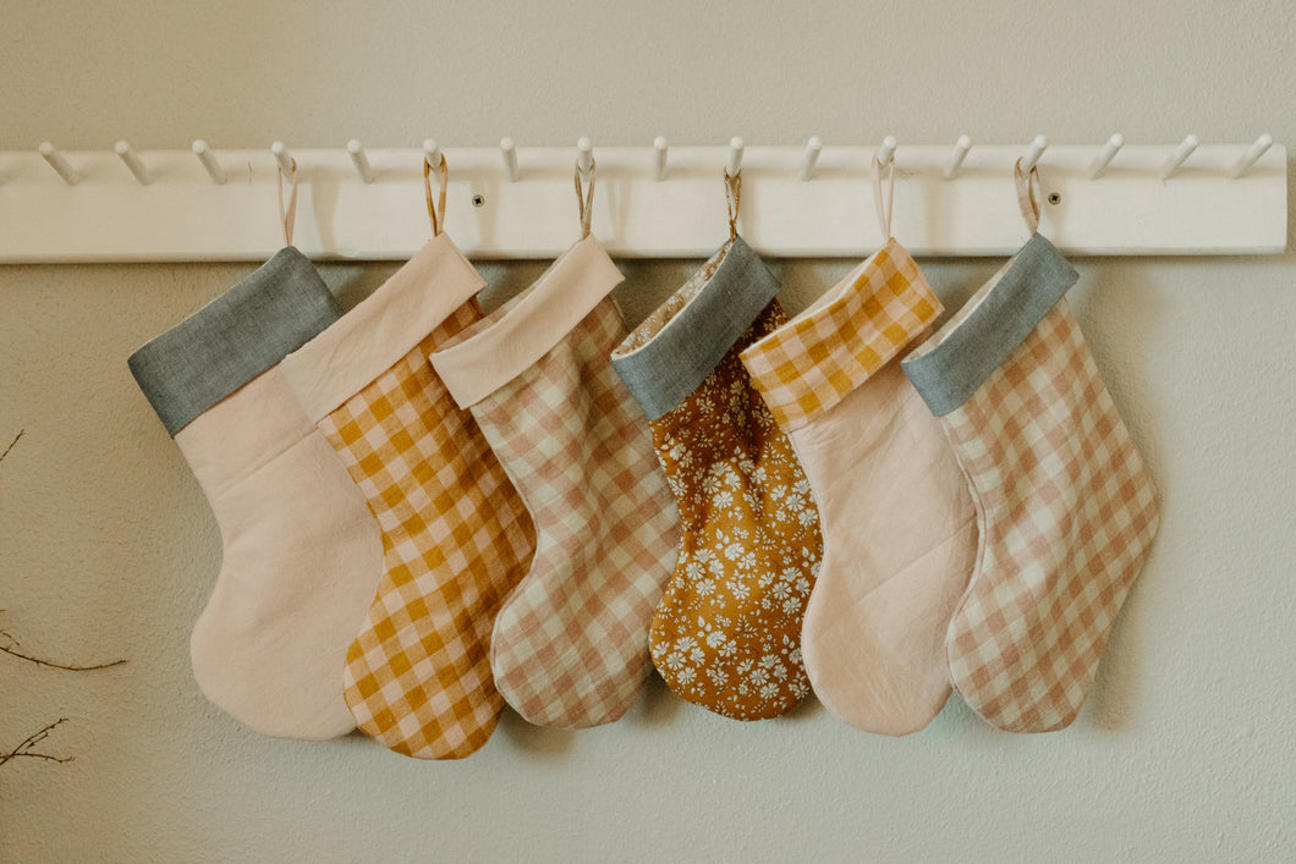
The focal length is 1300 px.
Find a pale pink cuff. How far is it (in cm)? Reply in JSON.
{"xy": [380, 328], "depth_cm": 106.0}
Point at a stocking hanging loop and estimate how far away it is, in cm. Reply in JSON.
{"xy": [878, 196], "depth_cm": 109.8}
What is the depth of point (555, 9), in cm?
115.1
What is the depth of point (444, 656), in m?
1.087
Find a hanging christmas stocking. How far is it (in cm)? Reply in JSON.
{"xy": [1036, 491], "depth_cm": 109.8}
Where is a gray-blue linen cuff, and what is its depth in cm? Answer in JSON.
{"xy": [235, 340], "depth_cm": 108.0}
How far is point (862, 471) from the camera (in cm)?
109.6
